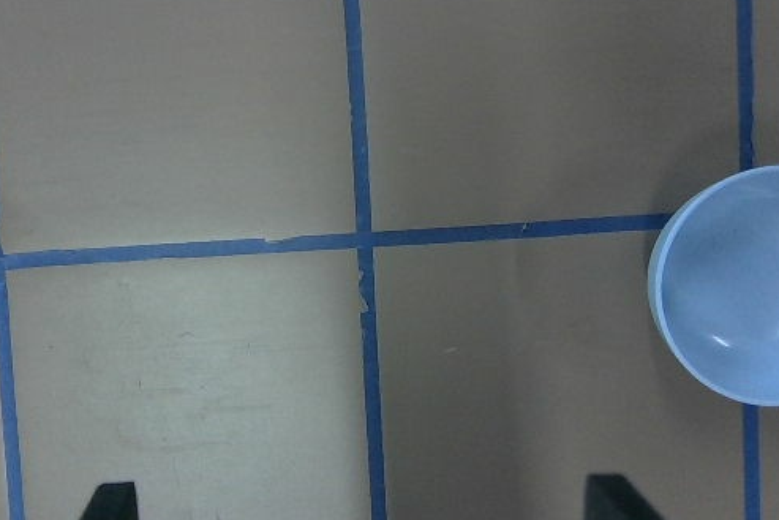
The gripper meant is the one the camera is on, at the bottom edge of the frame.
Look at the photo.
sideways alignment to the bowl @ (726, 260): right 25.2 cm
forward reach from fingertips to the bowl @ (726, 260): 30.3 cm
